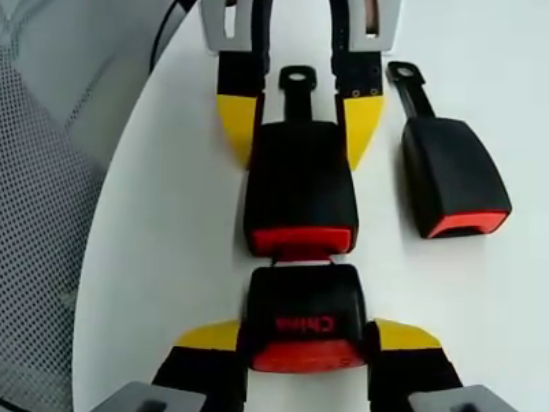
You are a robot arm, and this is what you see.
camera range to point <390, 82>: 21 centimeters
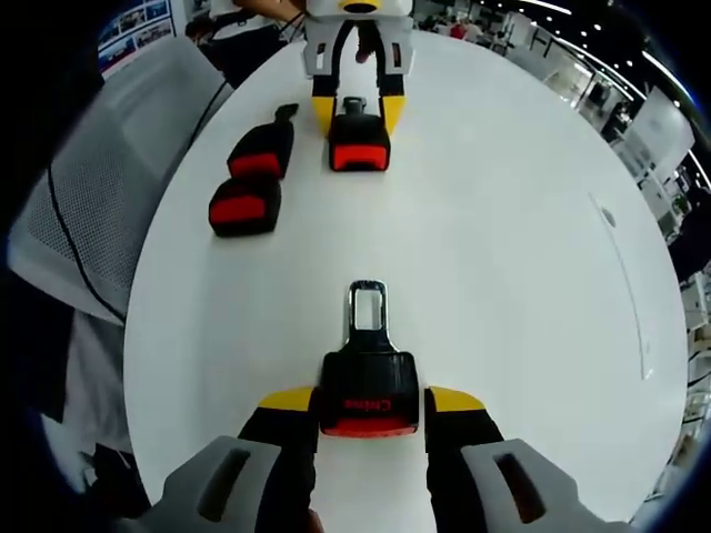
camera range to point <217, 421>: 11 centimeters
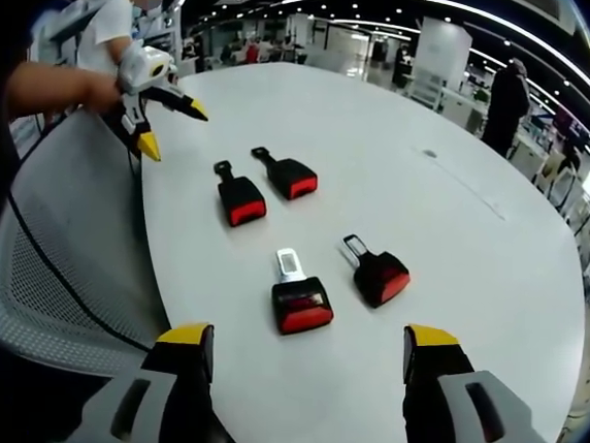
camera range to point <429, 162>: 44 centimeters
